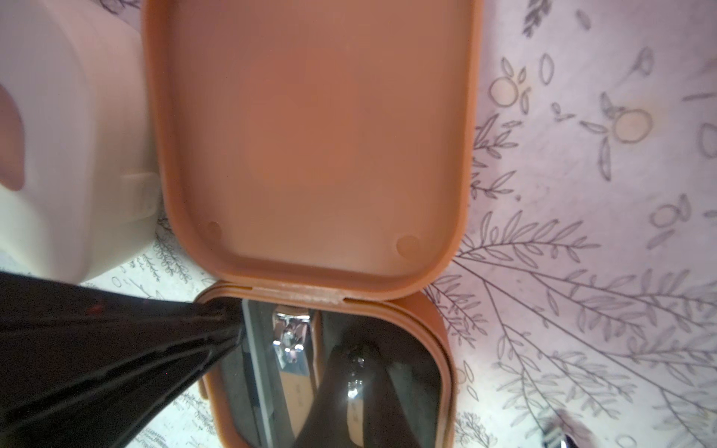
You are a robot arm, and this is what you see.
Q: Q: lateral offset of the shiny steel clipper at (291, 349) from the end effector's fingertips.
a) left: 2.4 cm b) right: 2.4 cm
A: a
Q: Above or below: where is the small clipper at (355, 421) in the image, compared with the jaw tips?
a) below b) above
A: a
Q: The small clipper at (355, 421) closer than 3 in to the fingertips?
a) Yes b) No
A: a
